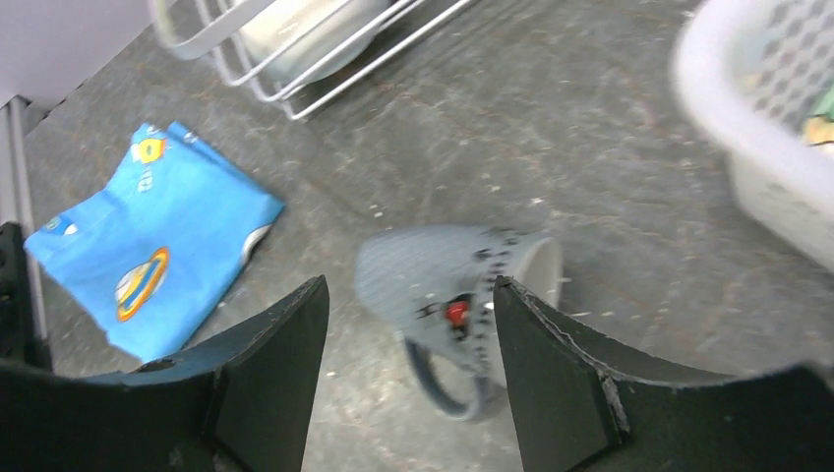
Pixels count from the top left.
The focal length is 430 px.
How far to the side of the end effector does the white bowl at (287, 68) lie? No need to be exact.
left 0.08m
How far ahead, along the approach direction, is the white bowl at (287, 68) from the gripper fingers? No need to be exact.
~0.18m
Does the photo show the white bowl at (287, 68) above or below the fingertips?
above
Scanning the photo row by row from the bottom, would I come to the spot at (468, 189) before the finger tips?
no
